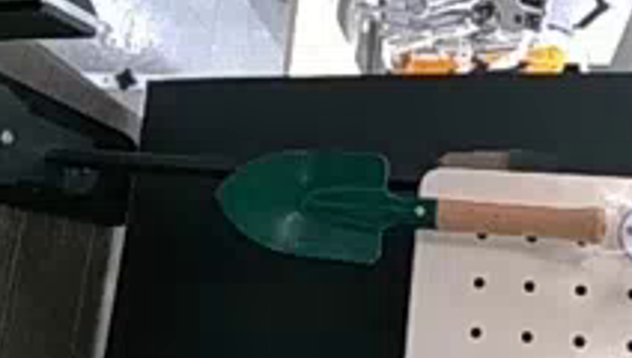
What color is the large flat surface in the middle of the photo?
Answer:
Black
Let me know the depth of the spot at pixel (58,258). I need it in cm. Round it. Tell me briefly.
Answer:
It's about 51 cm away.
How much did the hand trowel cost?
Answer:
The photo can't show what the trowel cost, so I can't tell.
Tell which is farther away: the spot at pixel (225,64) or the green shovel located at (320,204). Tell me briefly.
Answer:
The farther one is the spot at pixel (225,64).
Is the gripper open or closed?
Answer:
I can't tell for sure
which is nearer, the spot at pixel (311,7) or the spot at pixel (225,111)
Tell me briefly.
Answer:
It's the spot at pixel (225,111).
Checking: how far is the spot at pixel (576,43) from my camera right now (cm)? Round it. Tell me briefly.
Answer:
It's roughly 378 cm from the lens.
